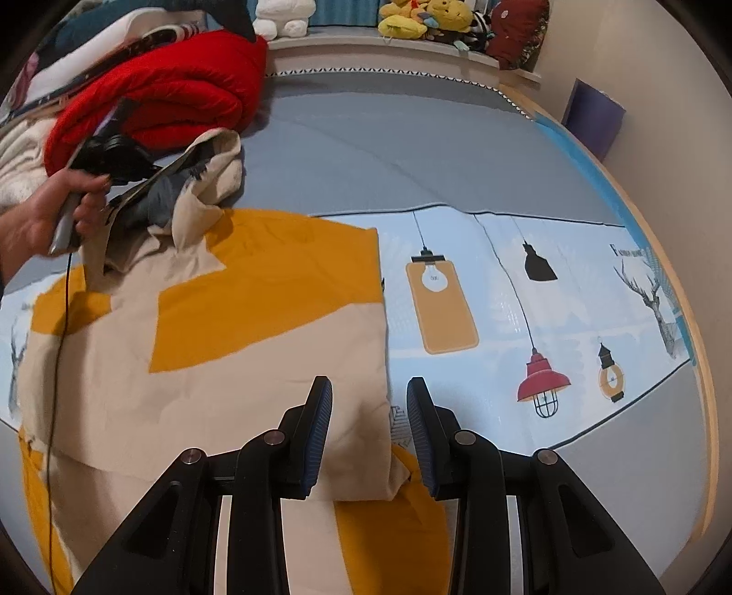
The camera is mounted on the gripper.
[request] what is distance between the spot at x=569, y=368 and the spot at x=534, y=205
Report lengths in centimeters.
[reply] 28.2 cm
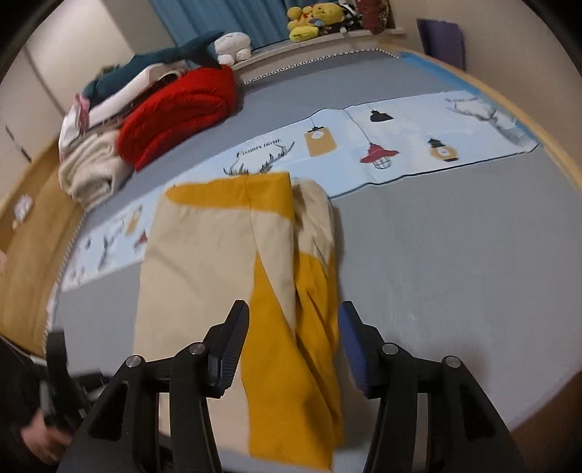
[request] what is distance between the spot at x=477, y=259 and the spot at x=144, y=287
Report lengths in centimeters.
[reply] 48.1 cm
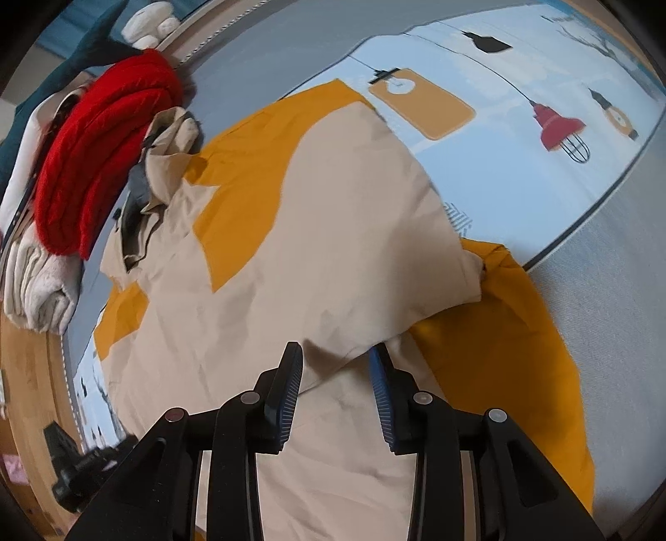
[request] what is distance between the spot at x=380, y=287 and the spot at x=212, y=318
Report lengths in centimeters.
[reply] 15.2 cm
